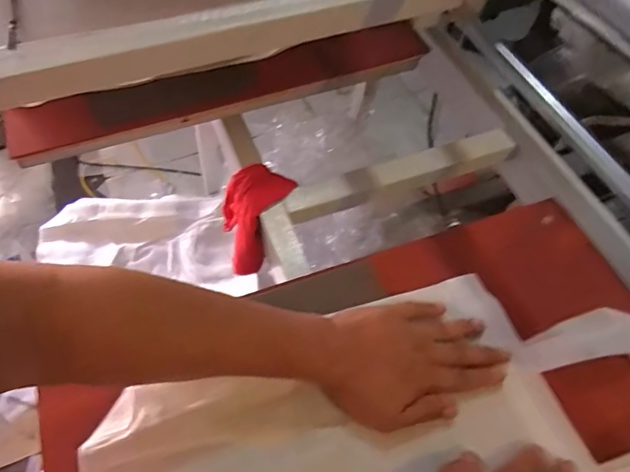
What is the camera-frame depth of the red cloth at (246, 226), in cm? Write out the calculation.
Edge pixels: (279, 173), (235, 274)
True size parallel to the image plane ~ 16.6 cm
Apparent size = sqrt((279 - 235)**2 + (274 - 173)**2) = 110 px
Focal length ~ 450 px
Distance = focal length * true size / apparent size = 450 * 16.6 / 110 = 67.9 cm
